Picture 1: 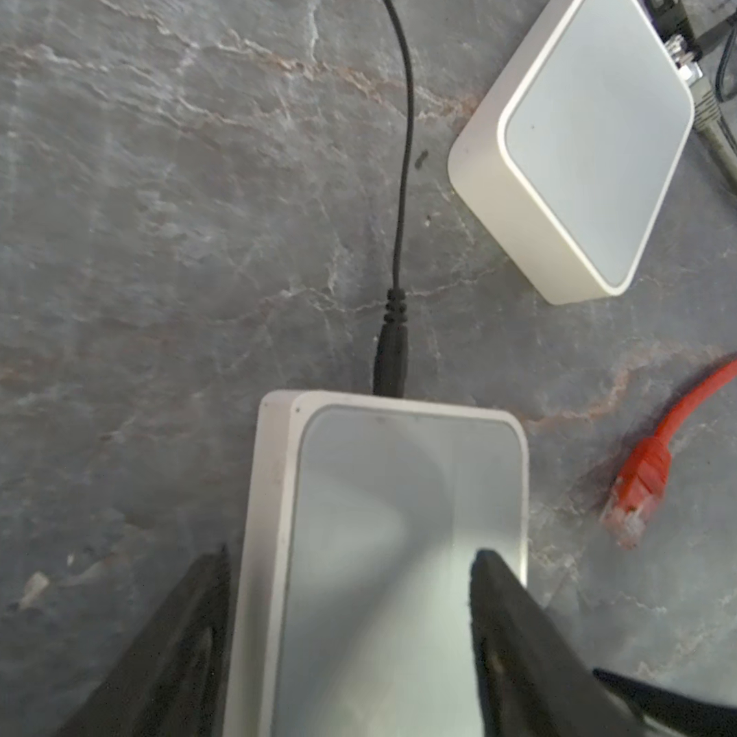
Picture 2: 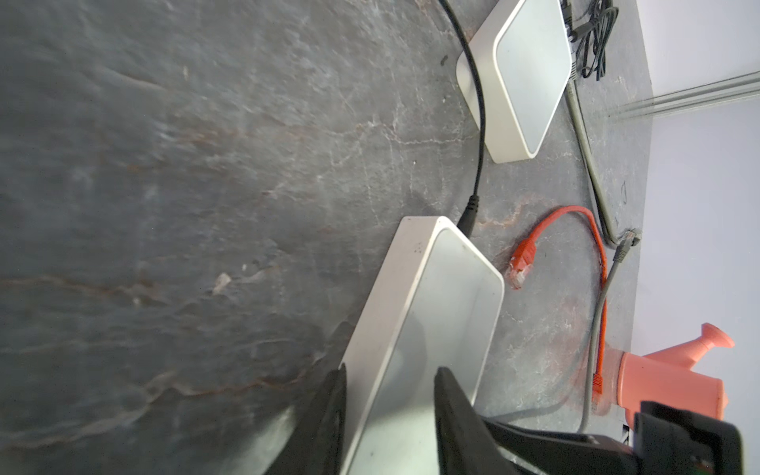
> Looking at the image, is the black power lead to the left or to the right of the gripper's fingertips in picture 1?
right
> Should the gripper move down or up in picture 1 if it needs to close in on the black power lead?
up
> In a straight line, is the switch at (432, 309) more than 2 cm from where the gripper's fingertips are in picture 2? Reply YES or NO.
YES
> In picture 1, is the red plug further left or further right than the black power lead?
right
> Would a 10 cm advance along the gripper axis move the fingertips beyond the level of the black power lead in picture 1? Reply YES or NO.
YES
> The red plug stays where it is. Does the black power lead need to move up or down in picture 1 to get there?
down
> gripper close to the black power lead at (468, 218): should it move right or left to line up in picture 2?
right
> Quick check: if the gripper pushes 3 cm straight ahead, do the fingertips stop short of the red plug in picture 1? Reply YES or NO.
YES
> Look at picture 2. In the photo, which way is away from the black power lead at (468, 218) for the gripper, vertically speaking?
down
